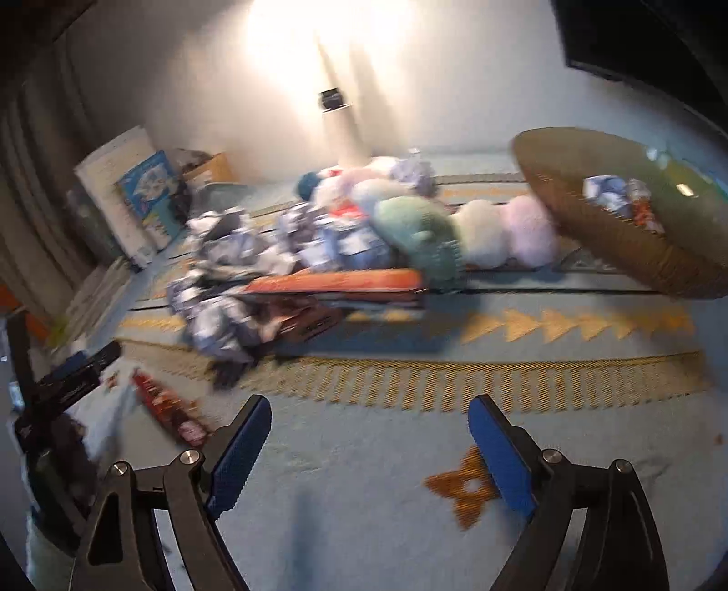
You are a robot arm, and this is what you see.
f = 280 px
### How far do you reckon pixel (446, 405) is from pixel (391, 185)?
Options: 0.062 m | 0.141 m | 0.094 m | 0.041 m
0.141 m

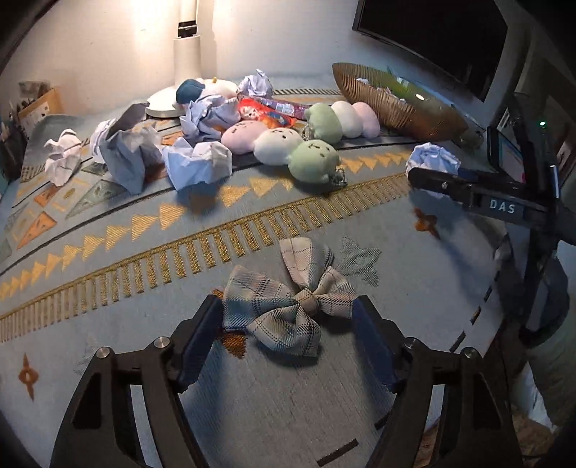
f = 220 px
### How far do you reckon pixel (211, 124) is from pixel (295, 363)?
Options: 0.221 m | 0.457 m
0.221 m

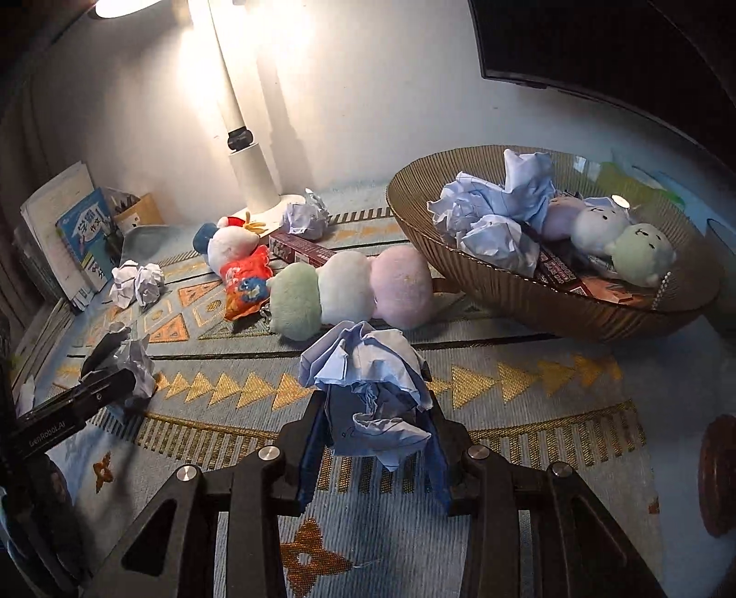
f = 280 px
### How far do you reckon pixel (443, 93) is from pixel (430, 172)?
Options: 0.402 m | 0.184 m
0.184 m

